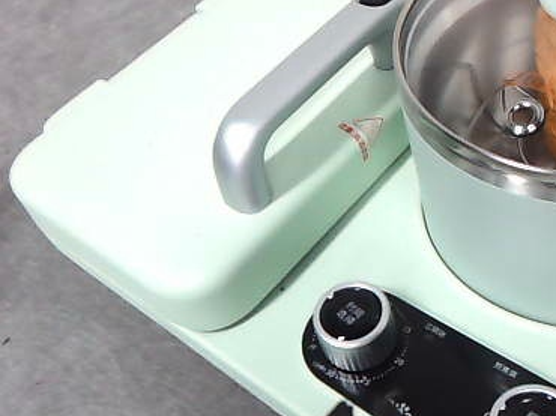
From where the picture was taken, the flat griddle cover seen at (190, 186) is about 331 millimeters away.
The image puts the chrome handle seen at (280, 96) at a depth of 298 millimeters.
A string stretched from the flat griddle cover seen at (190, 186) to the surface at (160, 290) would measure 56 millimeters.
